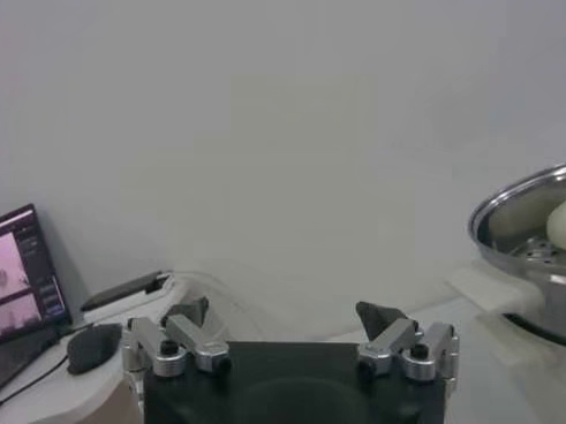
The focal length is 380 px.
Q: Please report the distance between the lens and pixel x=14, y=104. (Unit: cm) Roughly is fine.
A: The depth is 70 cm.
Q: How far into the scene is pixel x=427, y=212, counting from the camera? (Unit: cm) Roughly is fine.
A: It's 66 cm away.
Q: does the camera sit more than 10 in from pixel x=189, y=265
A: Yes
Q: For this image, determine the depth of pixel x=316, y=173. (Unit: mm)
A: That's 666 mm.
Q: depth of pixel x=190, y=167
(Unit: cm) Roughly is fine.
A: Its depth is about 69 cm.
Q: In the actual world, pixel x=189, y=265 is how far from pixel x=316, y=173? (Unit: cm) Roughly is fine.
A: I'd say 30 cm.
